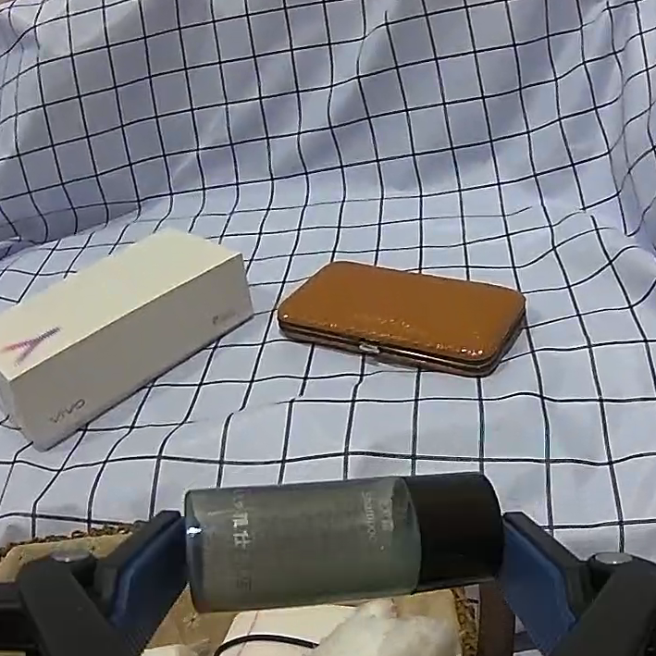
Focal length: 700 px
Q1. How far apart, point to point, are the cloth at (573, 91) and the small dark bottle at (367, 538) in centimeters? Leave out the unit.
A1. 50.7

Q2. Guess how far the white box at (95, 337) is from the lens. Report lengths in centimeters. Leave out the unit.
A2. 39.9

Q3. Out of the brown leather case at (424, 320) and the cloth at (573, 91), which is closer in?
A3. brown leather case

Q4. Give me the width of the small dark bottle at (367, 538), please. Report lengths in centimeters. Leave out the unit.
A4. 2.3

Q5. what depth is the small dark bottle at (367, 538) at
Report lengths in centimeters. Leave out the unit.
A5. 12.6

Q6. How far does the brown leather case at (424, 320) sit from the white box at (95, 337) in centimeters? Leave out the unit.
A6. 20.0

